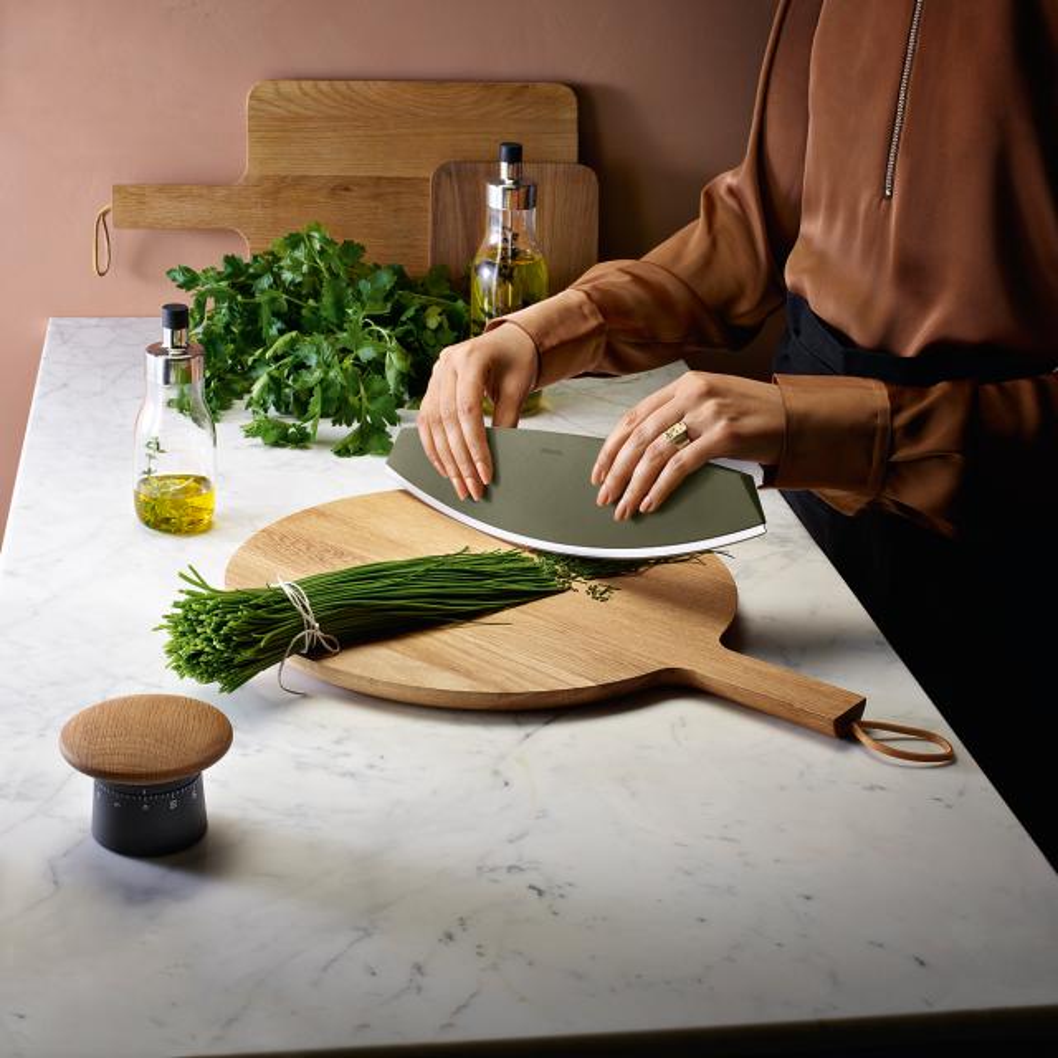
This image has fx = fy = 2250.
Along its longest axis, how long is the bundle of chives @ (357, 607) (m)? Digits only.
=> 0.27
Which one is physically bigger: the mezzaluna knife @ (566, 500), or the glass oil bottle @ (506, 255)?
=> mezzaluna knife
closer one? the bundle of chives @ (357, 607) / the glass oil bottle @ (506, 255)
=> bundle of chives
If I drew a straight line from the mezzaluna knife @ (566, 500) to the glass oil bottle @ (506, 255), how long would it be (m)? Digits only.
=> 0.38
